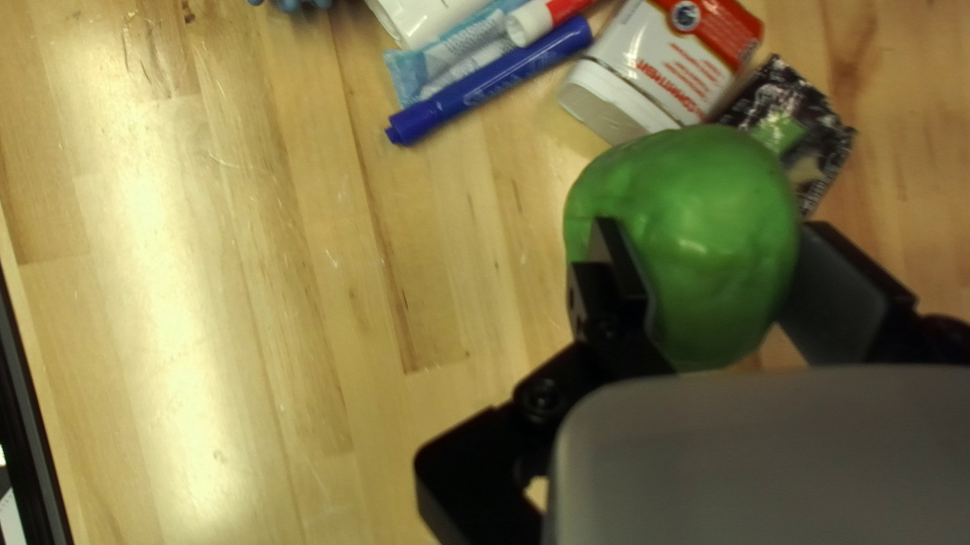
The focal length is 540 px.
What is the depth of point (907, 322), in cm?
11.3
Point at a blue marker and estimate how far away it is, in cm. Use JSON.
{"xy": [530, 59], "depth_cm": 28.0}
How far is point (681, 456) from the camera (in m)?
0.067
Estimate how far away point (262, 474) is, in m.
0.291
